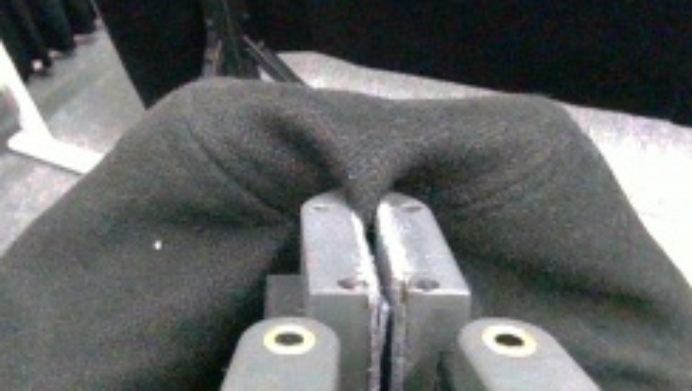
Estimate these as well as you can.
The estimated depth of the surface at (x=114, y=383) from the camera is 105 mm.
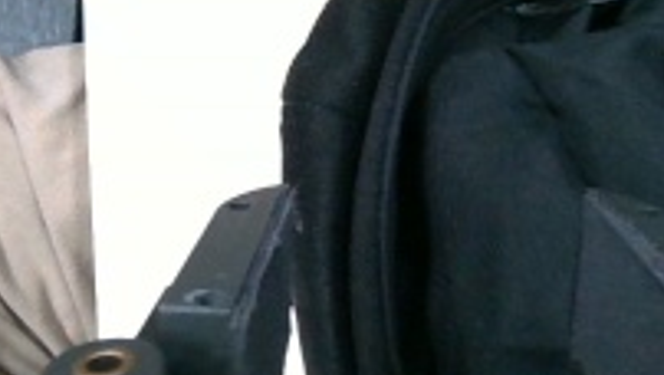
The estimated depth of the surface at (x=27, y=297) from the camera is 314 mm.
